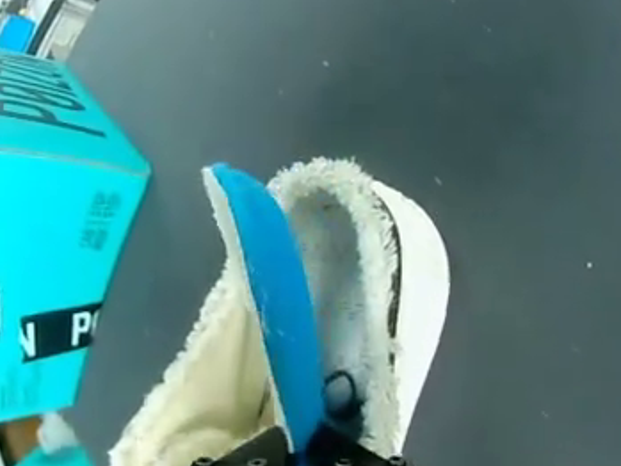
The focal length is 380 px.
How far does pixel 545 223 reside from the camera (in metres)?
0.129

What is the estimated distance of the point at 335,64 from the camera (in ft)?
0.619

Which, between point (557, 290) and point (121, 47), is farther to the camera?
point (121, 47)

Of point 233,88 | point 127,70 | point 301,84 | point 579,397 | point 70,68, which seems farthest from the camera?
point 70,68

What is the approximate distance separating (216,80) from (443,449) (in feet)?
0.828

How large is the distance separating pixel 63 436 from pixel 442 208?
155.7cm

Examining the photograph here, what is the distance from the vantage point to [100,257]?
0.850 feet

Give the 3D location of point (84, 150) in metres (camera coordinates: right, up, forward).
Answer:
(-0.150, 0.062, 0.218)

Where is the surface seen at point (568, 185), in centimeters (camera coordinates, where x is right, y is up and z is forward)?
(10.3, 2.3, 12.5)

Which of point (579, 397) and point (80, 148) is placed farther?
point (80, 148)

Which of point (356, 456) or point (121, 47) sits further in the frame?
point (121, 47)

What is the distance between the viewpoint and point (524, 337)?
0.419 ft

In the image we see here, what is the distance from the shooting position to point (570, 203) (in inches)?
4.89

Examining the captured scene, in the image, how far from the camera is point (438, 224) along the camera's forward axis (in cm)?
15.3

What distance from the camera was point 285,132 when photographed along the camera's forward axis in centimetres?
20.0

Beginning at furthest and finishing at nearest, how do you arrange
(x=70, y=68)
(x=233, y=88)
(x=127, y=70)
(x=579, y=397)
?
1. (x=70, y=68)
2. (x=127, y=70)
3. (x=233, y=88)
4. (x=579, y=397)

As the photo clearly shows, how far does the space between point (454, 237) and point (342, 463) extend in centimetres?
10.2

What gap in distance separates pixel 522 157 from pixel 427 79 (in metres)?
0.057

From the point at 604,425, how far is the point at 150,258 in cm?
28.5

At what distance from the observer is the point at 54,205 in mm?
206

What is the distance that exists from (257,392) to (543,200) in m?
0.133

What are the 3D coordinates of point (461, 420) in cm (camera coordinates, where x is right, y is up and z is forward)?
(6.5, -7.7, 13.5)

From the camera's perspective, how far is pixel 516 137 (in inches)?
5.45
